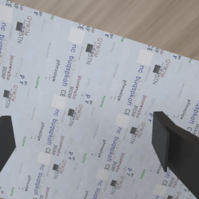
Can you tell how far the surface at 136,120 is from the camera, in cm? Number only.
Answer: 23.3
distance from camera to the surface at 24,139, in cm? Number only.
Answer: 24.1
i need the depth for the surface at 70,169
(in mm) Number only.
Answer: 251
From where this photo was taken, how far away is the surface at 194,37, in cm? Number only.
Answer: 20.9
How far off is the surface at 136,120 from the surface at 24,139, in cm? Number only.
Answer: 11.9
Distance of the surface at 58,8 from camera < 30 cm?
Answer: Yes
